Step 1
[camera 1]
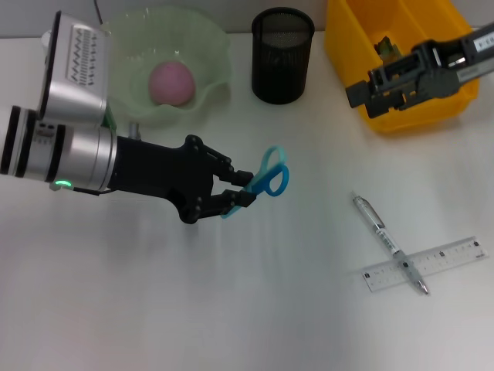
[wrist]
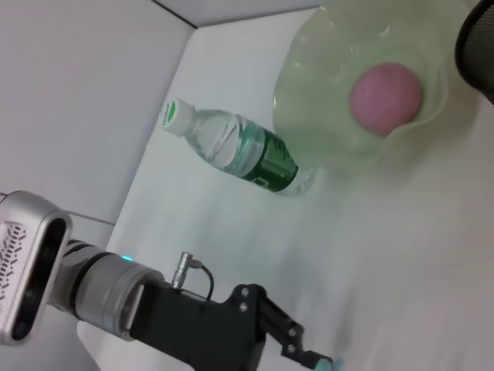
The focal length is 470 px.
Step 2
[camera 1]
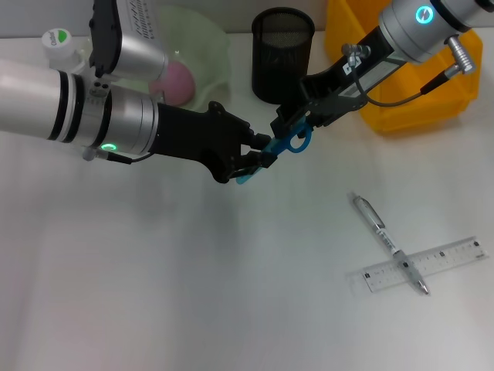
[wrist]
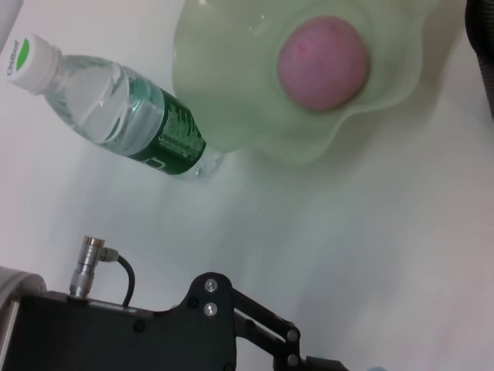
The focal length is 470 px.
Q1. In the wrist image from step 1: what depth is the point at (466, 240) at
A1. Estimated at 371 mm.

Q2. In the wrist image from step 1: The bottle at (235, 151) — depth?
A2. About 453 mm from the camera.

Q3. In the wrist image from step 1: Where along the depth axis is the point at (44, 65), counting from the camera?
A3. The camera is 737 mm from the point at (44, 65).

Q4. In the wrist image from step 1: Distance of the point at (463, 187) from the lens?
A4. Roughly 384 mm from the viewpoint.

